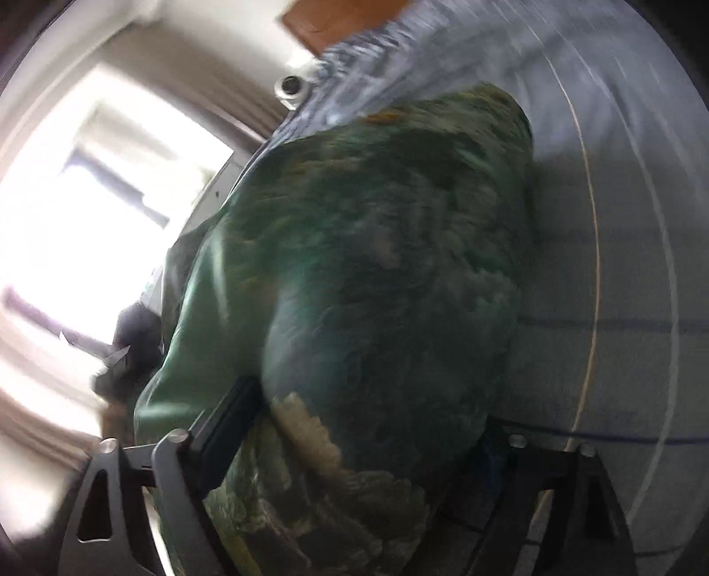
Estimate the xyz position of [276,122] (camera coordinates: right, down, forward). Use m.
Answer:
(-0.607, -1.508, 1.798)

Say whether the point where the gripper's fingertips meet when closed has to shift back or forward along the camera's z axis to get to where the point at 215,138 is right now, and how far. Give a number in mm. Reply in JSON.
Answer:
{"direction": "forward", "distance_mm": 1486}

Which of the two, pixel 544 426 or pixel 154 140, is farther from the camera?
pixel 154 140

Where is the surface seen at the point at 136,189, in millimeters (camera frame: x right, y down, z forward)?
(-2016, -1096, 1786)

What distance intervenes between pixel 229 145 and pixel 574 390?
2317mm

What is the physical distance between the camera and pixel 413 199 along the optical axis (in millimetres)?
97

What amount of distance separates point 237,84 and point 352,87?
5.659ft

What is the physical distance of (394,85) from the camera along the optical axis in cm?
37.4

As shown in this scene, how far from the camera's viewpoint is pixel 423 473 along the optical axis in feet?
0.25

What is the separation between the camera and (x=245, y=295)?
101mm

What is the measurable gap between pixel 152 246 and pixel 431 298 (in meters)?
2.84

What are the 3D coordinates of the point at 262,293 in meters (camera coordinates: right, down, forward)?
(-0.034, -0.005, 0.100)

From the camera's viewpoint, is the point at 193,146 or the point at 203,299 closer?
the point at 203,299

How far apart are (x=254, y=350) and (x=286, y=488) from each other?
53mm

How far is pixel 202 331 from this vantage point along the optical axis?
107mm

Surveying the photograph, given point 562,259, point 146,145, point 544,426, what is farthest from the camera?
point 146,145

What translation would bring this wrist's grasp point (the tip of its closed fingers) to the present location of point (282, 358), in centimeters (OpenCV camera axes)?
(-2.3, -1.9, -4.3)

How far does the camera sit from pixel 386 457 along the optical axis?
0.07m

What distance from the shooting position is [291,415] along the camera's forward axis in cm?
7.9

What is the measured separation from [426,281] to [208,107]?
7.435 feet

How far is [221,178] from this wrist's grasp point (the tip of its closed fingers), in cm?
214.0

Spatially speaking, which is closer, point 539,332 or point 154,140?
point 539,332

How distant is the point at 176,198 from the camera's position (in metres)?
2.03

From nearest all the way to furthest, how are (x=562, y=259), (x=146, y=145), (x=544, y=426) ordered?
(x=544, y=426)
(x=562, y=259)
(x=146, y=145)

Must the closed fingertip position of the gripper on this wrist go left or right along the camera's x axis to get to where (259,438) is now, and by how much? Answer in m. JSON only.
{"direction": "left", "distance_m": 0.034}

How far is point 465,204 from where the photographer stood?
99mm

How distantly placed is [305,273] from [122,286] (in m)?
2.89
